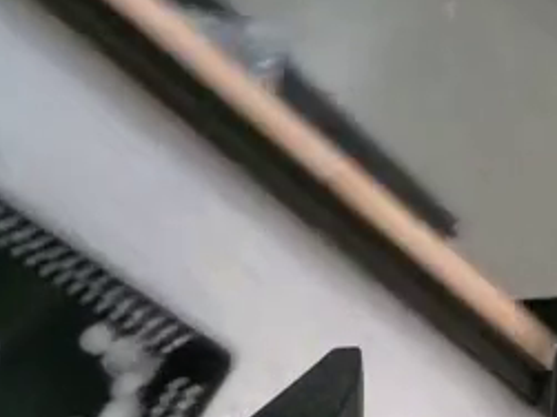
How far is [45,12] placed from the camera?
0.38 m

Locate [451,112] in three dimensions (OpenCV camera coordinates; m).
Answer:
(0.352, -0.196, 1.453)

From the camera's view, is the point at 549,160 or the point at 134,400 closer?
the point at 134,400

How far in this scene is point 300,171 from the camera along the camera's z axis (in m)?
0.39

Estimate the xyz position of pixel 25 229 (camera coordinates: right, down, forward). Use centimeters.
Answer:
(-9.9, 0.9, 30.9)

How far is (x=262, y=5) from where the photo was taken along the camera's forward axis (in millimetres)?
1382

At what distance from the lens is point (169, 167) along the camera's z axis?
0.38 m

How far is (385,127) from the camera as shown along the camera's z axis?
140.0cm

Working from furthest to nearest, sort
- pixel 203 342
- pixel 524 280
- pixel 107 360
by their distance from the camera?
pixel 524 280
pixel 107 360
pixel 203 342

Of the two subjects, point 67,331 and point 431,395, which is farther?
point 431,395

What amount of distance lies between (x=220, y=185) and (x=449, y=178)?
110.1 centimetres

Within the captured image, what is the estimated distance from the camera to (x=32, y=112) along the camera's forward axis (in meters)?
0.36

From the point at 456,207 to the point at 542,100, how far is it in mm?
344

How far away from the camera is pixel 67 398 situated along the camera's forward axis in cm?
33.5

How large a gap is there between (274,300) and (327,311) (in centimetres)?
3.0

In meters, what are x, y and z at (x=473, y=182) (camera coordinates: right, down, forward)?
(0.395, -0.053, 1.433)

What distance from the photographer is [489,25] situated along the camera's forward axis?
1.52m

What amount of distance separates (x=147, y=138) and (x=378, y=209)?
0.12 m

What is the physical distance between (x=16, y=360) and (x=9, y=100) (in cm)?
11.9

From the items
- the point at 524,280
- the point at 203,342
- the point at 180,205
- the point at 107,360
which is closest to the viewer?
the point at 203,342

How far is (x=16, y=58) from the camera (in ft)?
1.21

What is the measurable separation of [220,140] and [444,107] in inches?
44.88

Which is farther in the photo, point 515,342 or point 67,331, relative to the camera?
point 515,342
